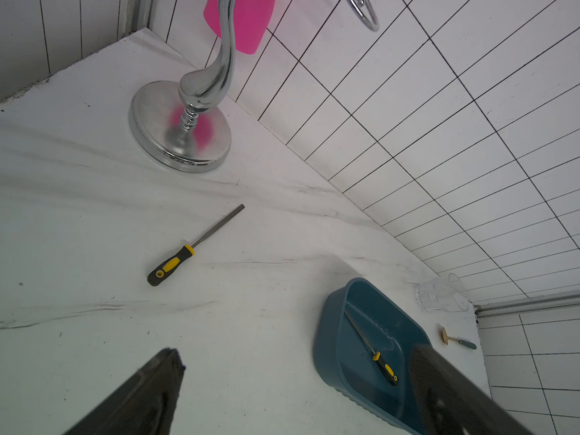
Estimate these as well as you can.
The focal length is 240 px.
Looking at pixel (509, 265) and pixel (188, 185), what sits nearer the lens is pixel (188, 185).
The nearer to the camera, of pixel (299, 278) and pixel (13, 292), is pixel (13, 292).
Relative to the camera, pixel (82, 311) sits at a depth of 23.8 cm.
